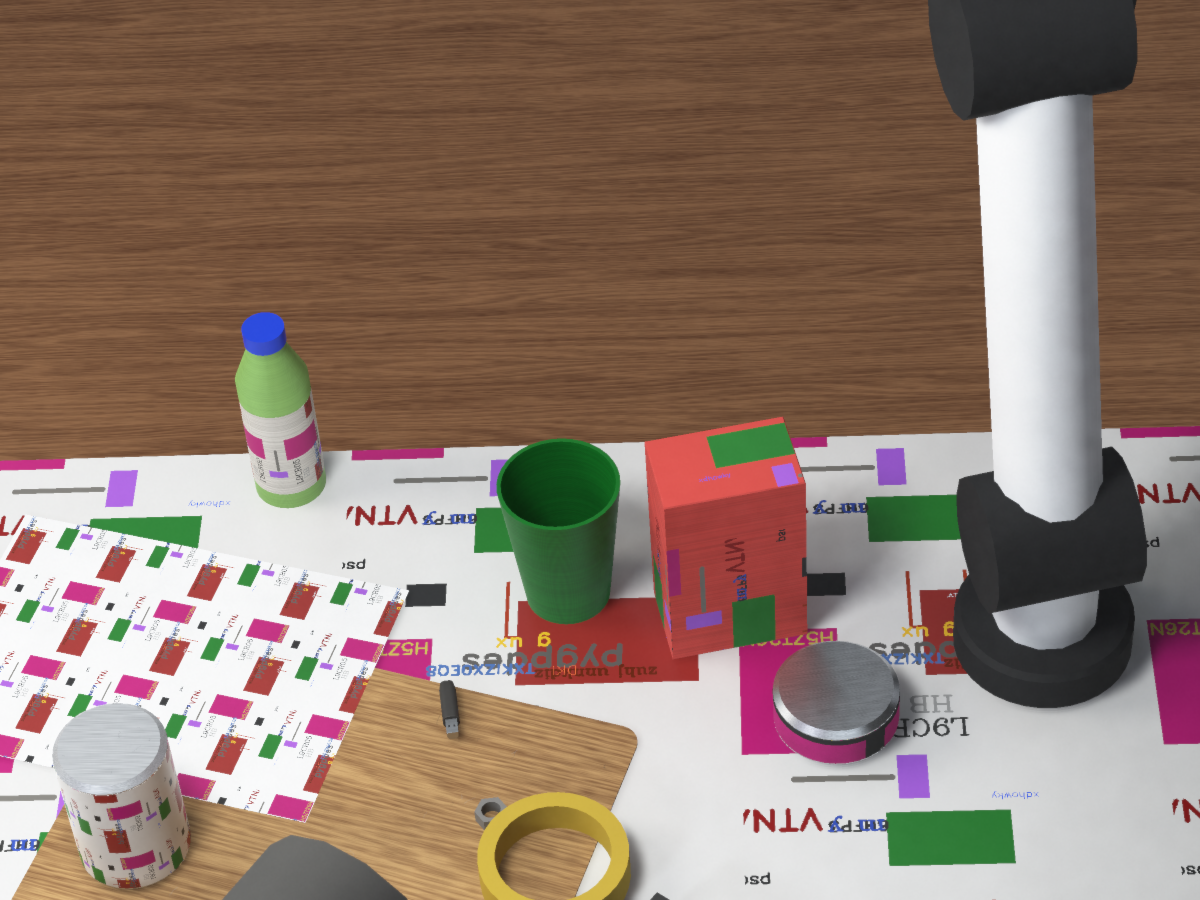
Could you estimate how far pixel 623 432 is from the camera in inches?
126.98

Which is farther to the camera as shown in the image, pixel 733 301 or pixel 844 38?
pixel 844 38

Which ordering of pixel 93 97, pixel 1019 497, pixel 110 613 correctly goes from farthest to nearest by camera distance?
pixel 93 97
pixel 110 613
pixel 1019 497

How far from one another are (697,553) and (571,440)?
132mm

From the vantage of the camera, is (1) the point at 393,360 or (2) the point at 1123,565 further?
(1) the point at 393,360

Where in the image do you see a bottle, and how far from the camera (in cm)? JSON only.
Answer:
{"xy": [278, 416], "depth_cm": 225.4}

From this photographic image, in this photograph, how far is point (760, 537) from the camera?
213.3 centimetres

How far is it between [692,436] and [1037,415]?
242 millimetres

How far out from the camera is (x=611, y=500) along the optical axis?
2159 millimetres

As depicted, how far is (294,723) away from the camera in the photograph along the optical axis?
2.18m

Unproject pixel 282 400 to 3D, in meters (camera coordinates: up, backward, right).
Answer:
(0.035, -2.245, -0.223)

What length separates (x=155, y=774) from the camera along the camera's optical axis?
202.9 centimetres

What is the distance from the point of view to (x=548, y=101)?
3583mm

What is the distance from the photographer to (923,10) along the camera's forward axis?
3657 millimetres

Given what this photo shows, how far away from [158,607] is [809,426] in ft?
3.60

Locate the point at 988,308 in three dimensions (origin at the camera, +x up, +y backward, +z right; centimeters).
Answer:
(8.9, -201.5, 24.5)

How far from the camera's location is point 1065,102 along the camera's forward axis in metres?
1.91

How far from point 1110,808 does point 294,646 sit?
573 millimetres
